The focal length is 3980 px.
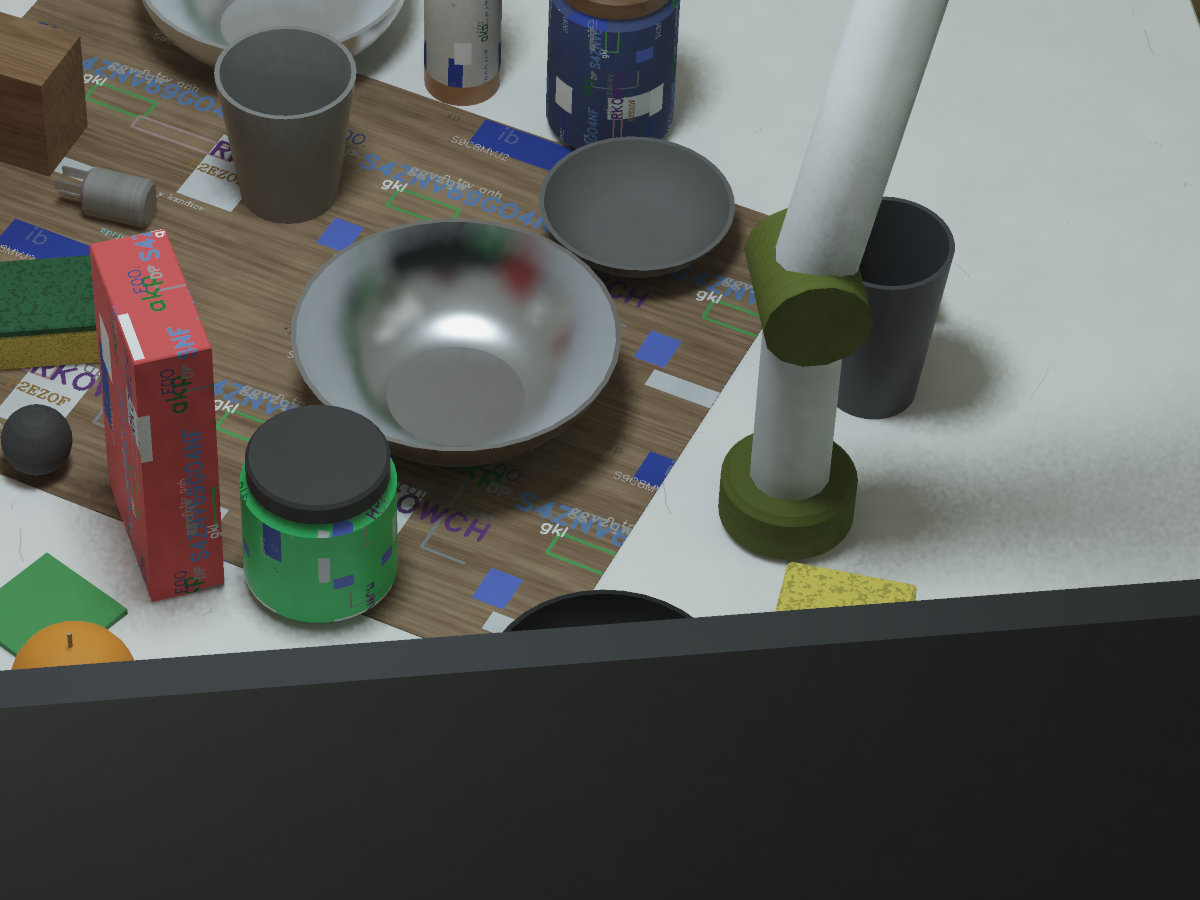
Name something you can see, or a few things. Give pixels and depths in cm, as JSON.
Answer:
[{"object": "jar", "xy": [319, 514], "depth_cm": 210.0}, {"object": "bowl", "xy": [457, 338], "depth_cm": 231.3}]

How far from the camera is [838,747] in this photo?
5.570 feet

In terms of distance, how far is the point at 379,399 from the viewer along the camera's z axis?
7.470ft

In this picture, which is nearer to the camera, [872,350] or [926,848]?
[926,848]

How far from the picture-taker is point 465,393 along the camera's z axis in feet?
7.492

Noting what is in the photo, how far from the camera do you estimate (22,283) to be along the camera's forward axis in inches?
90.28

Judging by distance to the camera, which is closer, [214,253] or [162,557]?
[162,557]

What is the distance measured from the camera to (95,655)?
2.067 meters

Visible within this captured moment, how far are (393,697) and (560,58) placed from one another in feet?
2.713

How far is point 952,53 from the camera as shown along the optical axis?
2.511 m

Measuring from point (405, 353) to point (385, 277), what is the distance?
0.150 feet

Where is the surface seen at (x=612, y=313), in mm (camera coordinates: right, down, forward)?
(7, -77, 2259)

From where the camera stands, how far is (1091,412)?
2296 mm

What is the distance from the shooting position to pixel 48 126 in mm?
2379

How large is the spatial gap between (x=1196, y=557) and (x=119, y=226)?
0.667 m

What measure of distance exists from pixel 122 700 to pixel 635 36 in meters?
0.847

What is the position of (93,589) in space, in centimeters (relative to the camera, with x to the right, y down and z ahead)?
(-27.7, 7.6, 217.3)
